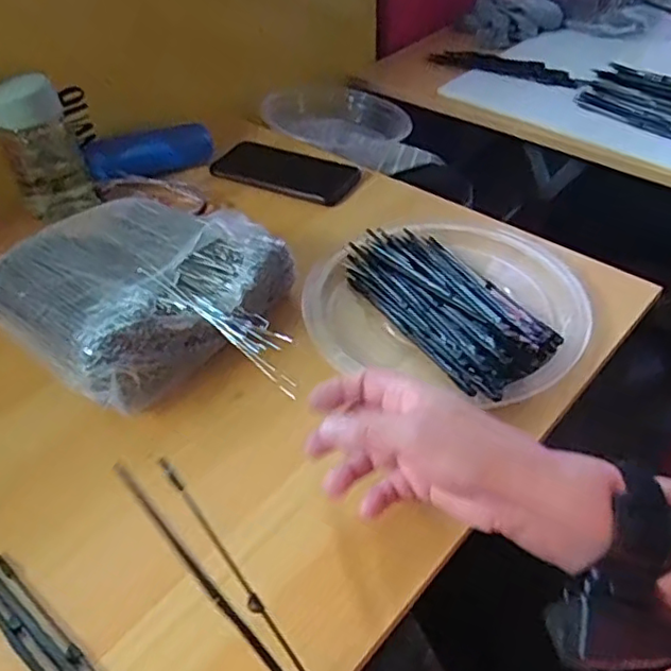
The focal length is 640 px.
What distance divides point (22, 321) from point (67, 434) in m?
0.10

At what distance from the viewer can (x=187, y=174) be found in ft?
2.36

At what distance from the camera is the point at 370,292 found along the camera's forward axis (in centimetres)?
56.7

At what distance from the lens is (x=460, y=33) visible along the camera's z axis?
43.17 inches

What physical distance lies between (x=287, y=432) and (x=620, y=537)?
24.7 cm

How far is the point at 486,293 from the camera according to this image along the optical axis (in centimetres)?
53.5

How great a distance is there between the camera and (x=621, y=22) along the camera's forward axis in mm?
1035

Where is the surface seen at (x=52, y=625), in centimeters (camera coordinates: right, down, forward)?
(-16.6, 17.0, 37.5)

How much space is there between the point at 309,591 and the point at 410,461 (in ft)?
0.35

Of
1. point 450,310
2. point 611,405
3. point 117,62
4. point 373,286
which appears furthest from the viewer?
point 611,405

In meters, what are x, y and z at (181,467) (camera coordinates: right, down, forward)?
(-0.112, 0.096, 0.465)

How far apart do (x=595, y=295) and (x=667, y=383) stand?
894mm

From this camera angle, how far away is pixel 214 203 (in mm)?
702

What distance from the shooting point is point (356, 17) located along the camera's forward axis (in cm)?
104.1

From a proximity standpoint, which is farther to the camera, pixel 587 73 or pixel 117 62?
pixel 117 62

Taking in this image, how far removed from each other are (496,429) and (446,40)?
2.950 ft

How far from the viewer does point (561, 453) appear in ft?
1.13

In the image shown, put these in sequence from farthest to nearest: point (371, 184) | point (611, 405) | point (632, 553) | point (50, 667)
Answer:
point (611, 405), point (371, 184), point (50, 667), point (632, 553)

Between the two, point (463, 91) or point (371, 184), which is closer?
point (371, 184)

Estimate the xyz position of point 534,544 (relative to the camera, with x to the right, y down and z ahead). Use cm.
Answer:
(10.8, 11.3, 34.7)

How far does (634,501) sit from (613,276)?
30.7 cm

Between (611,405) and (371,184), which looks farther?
(611,405)

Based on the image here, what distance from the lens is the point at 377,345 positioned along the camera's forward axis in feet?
1.72
